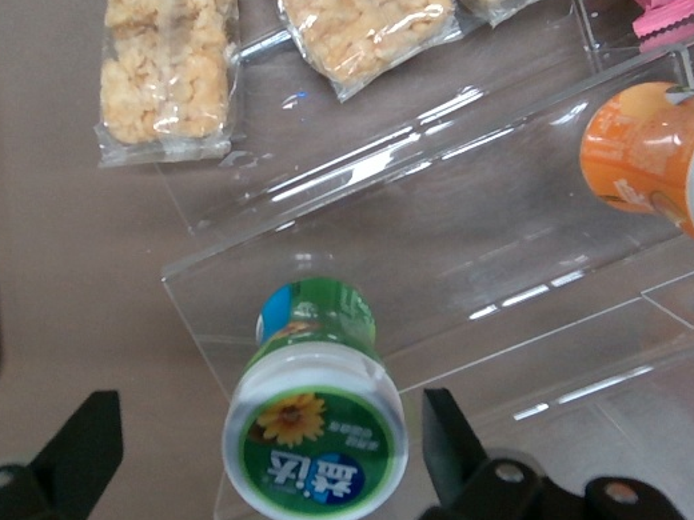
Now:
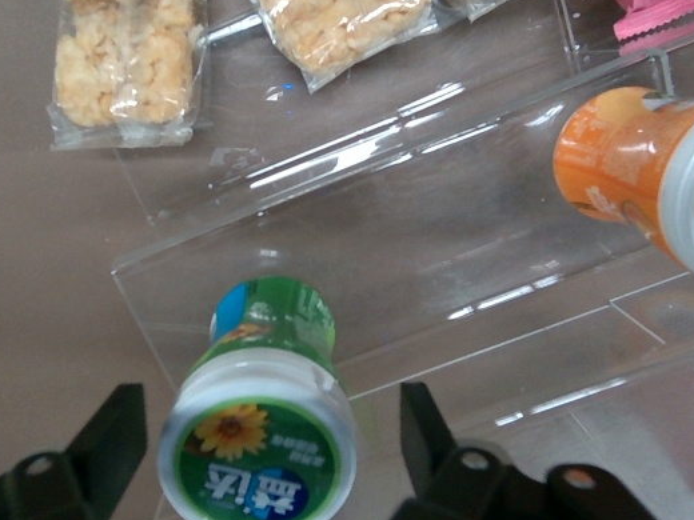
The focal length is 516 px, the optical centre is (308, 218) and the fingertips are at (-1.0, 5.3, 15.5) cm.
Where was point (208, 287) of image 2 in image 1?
[252, 291]
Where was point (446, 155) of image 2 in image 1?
[475, 155]
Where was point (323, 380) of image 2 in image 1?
[373, 369]
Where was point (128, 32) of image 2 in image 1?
[168, 53]
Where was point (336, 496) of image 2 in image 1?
[390, 479]
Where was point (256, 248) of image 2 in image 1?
[295, 253]
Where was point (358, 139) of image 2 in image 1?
[387, 144]
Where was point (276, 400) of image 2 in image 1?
[331, 388]
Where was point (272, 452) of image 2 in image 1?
[330, 438]
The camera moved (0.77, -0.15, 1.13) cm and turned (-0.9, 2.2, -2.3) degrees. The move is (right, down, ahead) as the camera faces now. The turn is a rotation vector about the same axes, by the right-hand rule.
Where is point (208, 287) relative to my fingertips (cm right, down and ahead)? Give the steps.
Same point in image 1: (252, 291)
Lens distortion: small
Without the rotation = (252, 291) rotated by (0.9, -2.2, 2.3) degrees = (229, 280)
Shift in x = 229 − 208 = 21 px
Pixels from centre = 229 − 308 = -79 px
Depth = (focal length × move right − pixels from centre × move ahead) / shift = (516 × 0.77 − (-79) × 1.13) / 21 = (397.32 − (-89.27)) / 21 = 486.59 / 21 = 23.2 cm
Right of the camera = (x − centre x) × depth / focal length = (208 − 308) × 23.2 / 516 = -4.5 cm
Down from the camera = (y − centre y) × depth / focal length = (287 − 218) × 23.2 / 516 = 3.1 cm
Offset = (right, down, depth) − fingertips = (-4.5, 3.1, 23.2) − (-1.0, 5.3, 15.5) = (-3.5, -2.2, 7.7) cm
Between the fingers? no
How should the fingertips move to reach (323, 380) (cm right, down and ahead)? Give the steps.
Same point in image 1: (373, 369)
Lens distortion: small
Without the rotation = (373, 369) rotated by (0.9, -2.2, 2.3) degrees = (347, 362)
Shift in x = 347 − 323 = 24 px
Pixels from centre = 347 − 308 = 39 px
Depth = (focal length × move right − pixels from centre × move ahead) / shift = (516 × 0.77 − 39 × 1.13) / 24 = (397.32 − 44.07) / 24 = 353.25 / 24 = 14.7 cm
Right of the camera = (x − centre x) × depth / focal length = (323 − 308) × 14.7 / 516 = 0.4 cm
Down from the camera = (y − centre y) × depth / focal length = (380 − 218) × 14.7 / 516 = 4.6 cm
Offset = (right, down, depth) − fingertips = (0.4, 4.6, 14.7) − (-1.0, 5.3, 15.5) = (1.4, -0.7, -0.8) cm
Between the fingers? yes
